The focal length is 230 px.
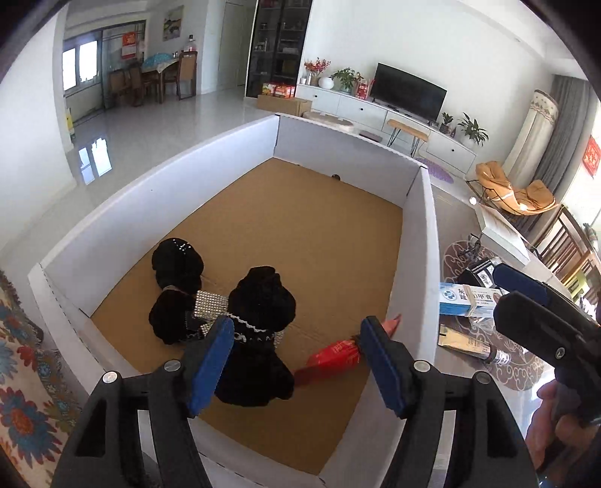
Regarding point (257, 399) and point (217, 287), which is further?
point (217, 287)

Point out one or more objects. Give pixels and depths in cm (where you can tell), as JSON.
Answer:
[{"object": "black velvet bows", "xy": [225, 312]}, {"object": "white box", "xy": [426, 263], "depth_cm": 17.9}]

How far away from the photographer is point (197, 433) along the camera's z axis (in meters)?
0.147

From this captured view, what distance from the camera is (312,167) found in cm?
44.7

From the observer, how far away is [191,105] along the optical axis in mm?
2725

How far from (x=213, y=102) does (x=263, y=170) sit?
3.514 m

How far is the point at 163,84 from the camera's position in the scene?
2608 mm

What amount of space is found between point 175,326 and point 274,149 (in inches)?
15.95

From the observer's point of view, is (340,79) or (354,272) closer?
(354,272)

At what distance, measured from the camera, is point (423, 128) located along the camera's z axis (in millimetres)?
2090

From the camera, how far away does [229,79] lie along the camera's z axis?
343.0cm

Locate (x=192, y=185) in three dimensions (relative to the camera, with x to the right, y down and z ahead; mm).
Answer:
(-141, -104, 287)

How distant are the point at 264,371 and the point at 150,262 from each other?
20.6 cm

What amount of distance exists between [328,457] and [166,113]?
375.7 cm

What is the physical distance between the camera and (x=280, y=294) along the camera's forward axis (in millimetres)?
156

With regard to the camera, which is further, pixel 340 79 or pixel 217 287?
pixel 340 79

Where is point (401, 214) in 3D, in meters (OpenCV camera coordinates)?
(0.205, -0.087, 0.400)

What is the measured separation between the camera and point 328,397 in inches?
7.46
